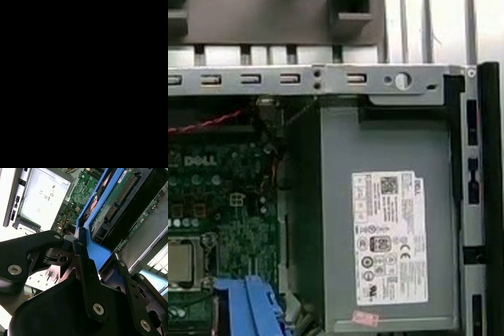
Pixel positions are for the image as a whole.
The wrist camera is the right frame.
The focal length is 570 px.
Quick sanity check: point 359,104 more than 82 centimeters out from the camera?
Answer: No.
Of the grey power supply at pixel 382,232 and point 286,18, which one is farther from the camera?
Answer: Point 286,18.
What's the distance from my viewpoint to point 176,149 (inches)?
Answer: Roughly 17.8 inches.
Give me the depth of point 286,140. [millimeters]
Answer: Maybe 471 millimeters.
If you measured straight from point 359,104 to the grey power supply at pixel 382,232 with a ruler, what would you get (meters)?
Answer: Roughly 0.076 meters.
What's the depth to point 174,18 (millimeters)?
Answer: Maybe 430 millimeters.
